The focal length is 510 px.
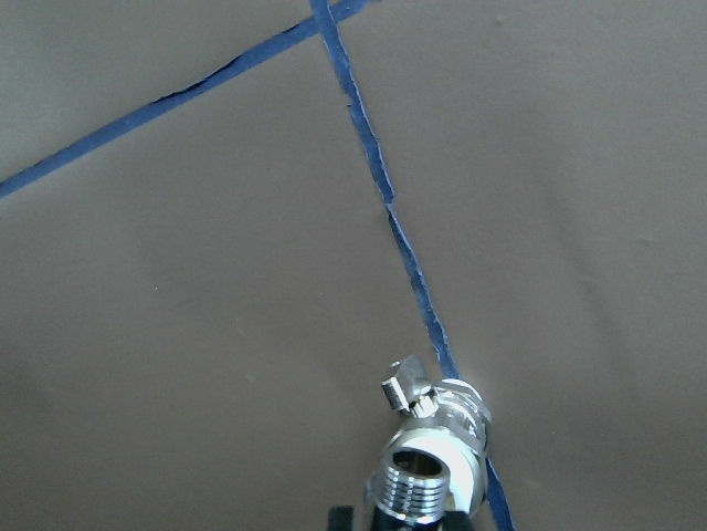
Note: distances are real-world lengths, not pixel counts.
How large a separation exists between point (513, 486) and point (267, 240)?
0.186 metres

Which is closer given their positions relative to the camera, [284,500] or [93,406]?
[284,500]

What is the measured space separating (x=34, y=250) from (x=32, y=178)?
47 mm

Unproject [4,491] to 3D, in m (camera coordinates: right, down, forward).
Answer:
(-0.250, 0.163, 0.363)

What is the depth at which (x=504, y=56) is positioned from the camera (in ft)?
0.813

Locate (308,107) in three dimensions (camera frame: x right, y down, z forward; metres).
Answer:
(-0.024, -0.084, 0.277)

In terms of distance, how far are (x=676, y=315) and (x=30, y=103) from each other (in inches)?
15.40

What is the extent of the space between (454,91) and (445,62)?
1.5 centimetres

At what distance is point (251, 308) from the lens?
0.973 feet

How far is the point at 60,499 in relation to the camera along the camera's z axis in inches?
13.74

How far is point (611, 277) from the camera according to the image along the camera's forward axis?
0.244 m

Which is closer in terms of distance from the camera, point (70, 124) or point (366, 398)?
point (366, 398)

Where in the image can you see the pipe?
(423, 478)

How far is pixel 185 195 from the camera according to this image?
302 millimetres

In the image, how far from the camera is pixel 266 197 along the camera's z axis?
0.288 m

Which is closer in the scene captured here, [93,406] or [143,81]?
[143,81]

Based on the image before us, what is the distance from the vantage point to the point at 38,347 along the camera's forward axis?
342 mm

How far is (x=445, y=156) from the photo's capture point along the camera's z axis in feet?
0.852
